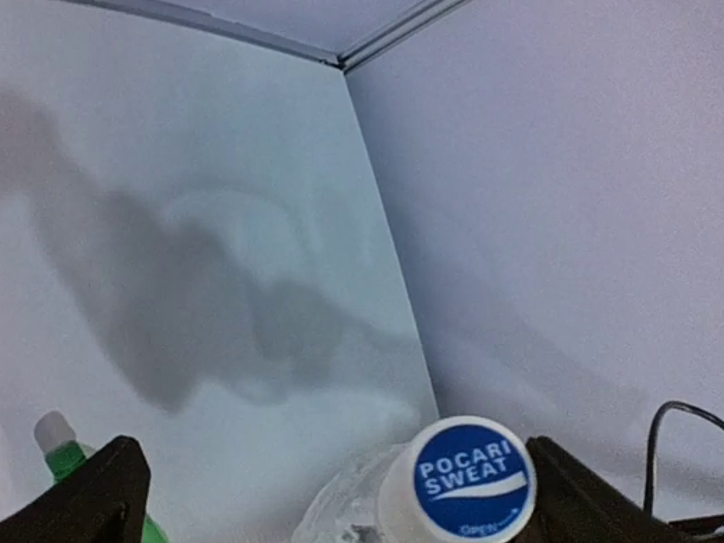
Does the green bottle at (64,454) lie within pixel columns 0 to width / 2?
yes
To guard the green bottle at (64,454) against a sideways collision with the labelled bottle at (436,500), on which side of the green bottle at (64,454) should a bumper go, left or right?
right
